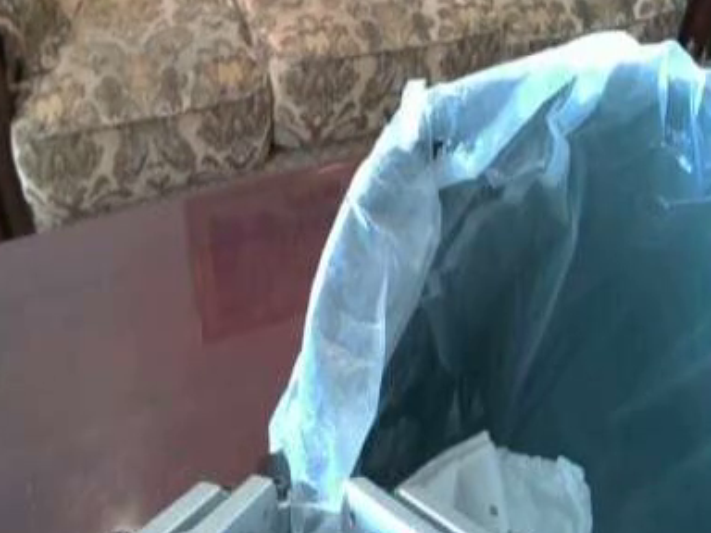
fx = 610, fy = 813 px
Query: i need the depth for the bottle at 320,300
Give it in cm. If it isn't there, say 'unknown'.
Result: unknown
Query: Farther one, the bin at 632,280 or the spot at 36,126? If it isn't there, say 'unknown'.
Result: I think the spot at 36,126.
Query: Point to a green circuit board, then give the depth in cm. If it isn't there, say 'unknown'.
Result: unknown
